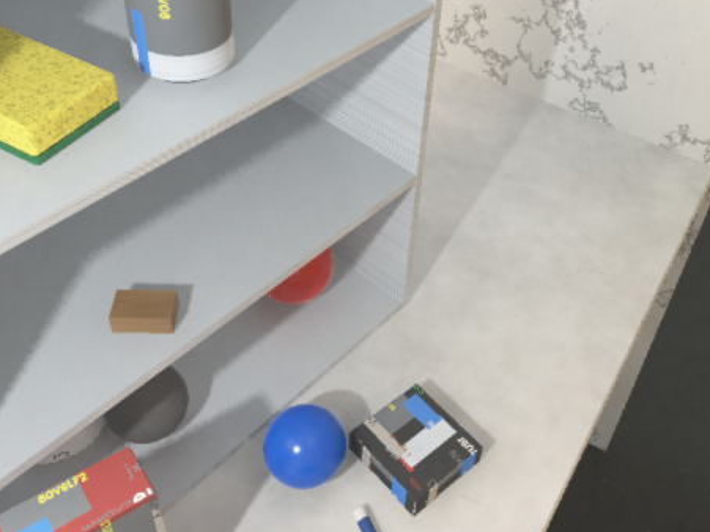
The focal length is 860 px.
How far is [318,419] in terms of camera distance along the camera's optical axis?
0.701 metres

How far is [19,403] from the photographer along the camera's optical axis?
0.575 meters

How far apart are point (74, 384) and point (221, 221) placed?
0.557 ft

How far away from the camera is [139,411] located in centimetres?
70.4

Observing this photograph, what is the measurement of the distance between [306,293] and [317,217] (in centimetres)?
13.9

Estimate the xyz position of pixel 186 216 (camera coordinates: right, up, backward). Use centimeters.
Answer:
(-13.1, 4.0, -69.2)

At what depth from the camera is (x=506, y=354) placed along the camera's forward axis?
828mm

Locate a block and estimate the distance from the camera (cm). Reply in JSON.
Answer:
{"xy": [144, 310], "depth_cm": 60.7}

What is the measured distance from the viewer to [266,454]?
70.4 cm

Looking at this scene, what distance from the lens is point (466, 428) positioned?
2.532 ft

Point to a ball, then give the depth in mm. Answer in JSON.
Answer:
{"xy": [304, 446], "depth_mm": 688}

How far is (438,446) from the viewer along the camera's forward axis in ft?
2.400

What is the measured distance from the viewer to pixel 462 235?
0.936 metres

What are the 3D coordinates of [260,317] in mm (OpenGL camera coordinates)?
(-88, -48, -842)
